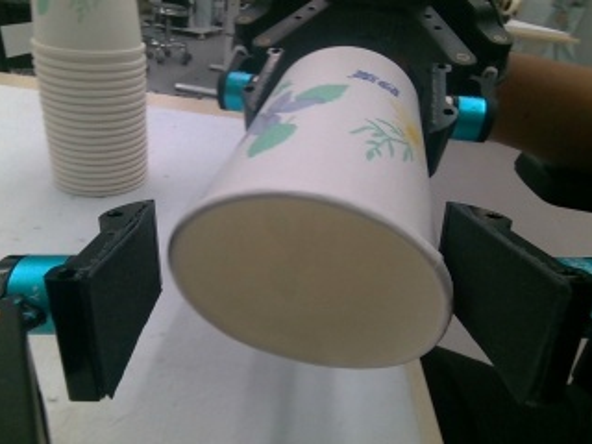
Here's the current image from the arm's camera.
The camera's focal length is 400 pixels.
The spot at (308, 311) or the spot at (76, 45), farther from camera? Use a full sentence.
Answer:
Given the spot at (308, 311) and the spot at (76, 45), the farther one from the lens is the spot at (76, 45).
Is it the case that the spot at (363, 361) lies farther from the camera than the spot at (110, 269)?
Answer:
yes
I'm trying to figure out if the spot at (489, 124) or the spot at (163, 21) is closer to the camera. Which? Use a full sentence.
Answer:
For the spot at (489, 124) versus the spot at (163, 21), closer to the camera is the spot at (489, 124).
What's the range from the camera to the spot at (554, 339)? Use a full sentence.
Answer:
The estimated depth of the spot at (554, 339) from the camera is 2.8 inches.
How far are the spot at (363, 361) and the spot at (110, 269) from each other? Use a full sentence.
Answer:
From the spot at (363, 361) to the spot at (110, 269) it is 2.8 inches.
